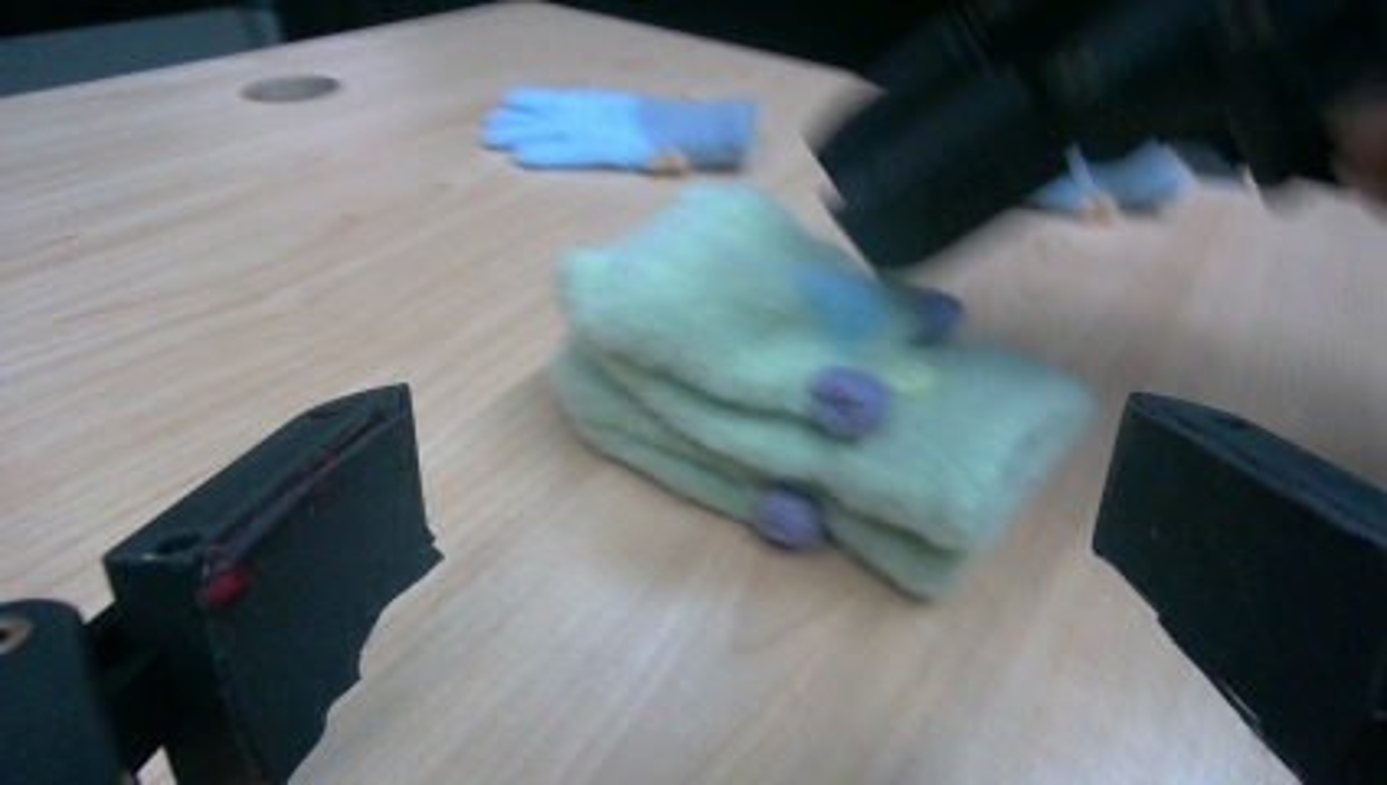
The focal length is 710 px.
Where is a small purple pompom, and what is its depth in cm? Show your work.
Position in the image: (848, 410)
Edge pixels: (812, 402), (888, 402)
Size in the image = 888 − 812 = 76 px
Actual size ≈ 1.5 cm
Depth = focal length × actual size / size in the image = 710 × 1.5 / 76 = 14.0 cm
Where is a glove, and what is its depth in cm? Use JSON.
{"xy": [564, 129], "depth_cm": 33.4}
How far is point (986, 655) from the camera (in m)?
0.142
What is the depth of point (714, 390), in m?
0.154
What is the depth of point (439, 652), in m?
0.137
